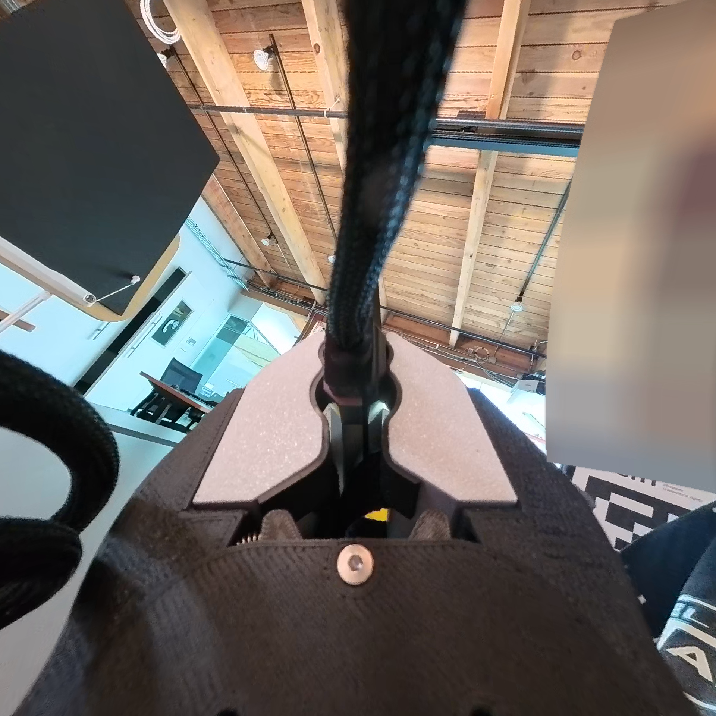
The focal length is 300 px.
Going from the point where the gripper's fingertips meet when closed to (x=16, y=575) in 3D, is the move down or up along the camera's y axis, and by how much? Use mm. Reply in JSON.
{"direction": "down", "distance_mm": 47}

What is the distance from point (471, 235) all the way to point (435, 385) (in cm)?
311.4

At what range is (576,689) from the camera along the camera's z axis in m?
0.038

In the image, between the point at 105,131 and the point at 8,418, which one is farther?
the point at 105,131

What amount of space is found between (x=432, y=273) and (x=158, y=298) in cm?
417.9

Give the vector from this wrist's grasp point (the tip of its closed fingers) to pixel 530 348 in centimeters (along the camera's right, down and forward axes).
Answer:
(243.8, -12.0, 411.1)

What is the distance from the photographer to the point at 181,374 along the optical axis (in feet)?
10.169

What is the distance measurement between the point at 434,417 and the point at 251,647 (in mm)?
60

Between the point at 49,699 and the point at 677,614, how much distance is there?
0.354 meters

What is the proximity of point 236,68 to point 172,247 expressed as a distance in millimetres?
3392

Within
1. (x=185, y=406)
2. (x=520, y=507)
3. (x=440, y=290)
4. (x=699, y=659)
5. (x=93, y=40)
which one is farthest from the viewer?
(x=440, y=290)

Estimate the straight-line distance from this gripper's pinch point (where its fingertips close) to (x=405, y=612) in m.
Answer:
0.110

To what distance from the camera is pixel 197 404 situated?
7.525 feet

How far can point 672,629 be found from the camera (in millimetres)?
210

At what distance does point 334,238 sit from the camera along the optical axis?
422.0cm

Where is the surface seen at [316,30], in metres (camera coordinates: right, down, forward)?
(-0.277, -2.183, 1.999)

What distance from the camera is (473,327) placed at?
447.0cm

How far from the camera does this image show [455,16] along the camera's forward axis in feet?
0.109

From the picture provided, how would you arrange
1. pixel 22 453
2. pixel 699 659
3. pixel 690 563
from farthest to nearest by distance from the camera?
pixel 22 453 > pixel 690 563 > pixel 699 659

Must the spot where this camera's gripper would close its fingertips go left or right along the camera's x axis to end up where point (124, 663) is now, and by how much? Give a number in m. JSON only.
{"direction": "left", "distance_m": 0.030}

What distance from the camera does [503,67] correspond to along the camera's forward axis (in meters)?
1.732

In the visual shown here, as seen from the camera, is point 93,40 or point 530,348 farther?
point 530,348

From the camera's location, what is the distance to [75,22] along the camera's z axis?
41.6cm

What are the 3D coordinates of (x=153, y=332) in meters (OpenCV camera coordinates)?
(-3.254, -0.412, 4.779)

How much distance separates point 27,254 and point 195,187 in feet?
1.120

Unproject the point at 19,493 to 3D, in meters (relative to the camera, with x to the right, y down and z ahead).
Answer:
(-0.242, 0.097, 0.215)

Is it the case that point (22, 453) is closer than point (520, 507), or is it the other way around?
point (520, 507)
